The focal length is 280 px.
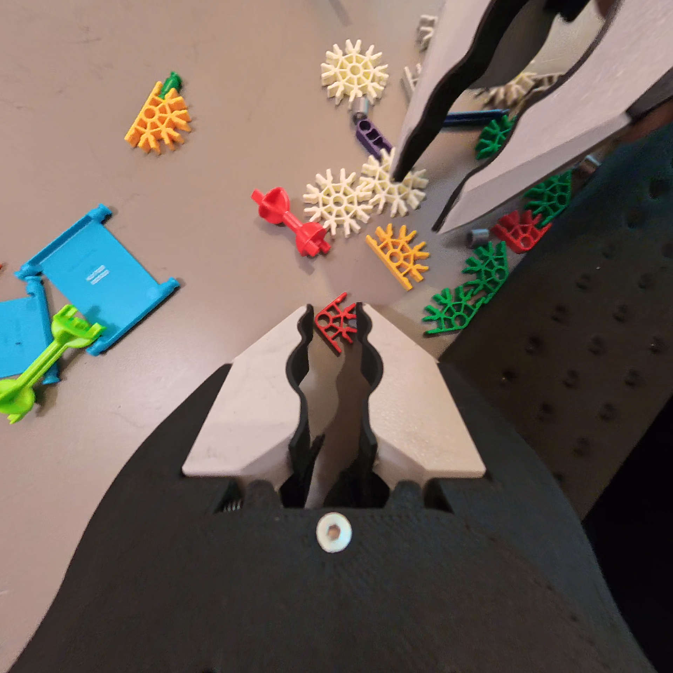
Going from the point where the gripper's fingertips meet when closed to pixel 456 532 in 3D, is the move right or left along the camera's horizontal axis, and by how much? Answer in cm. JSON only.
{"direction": "right", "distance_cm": 2.1}

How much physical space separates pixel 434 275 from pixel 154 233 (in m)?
0.156

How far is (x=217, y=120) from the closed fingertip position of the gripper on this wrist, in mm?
126

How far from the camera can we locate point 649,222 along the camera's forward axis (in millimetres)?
147

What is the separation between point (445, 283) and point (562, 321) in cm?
5.9

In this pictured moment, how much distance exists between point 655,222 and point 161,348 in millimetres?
267

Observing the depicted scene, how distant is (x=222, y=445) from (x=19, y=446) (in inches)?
6.02

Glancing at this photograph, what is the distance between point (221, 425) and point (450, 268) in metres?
0.143

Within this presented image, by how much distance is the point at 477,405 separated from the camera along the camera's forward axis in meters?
0.079

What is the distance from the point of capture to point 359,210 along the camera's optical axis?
0.154m

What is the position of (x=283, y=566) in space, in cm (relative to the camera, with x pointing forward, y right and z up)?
(4.5, -0.8, -3.7)

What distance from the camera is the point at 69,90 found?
0.156 meters

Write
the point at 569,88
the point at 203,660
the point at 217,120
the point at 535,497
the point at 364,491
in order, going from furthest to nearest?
1. the point at 217,120
2. the point at 364,491
3. the point at 569,88
4. the point at 535,497
5. the point at 203,660

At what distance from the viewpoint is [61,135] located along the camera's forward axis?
0.154 meters

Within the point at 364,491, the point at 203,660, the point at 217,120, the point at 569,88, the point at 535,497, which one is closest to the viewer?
the point at 203,660

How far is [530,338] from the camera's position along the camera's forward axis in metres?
0.140

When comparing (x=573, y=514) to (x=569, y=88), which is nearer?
(x=573, y=514)

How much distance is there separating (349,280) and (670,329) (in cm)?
16.4

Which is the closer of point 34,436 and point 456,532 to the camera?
point 456,532

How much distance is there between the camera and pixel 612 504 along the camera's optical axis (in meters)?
0.153

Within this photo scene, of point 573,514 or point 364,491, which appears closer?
point 573,514

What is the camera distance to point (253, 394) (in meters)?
0.082

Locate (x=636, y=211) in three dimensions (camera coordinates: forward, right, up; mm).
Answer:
(147, 156, 65)

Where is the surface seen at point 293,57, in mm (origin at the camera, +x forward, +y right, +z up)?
(165, -25, 163)

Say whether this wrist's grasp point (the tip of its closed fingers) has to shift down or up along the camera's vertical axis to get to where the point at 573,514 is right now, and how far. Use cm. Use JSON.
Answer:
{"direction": "down", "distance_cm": 5.0}

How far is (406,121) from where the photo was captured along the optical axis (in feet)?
0.393

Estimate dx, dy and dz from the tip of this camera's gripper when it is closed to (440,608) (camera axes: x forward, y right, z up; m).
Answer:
(-0.111, 0.015, -0.055)
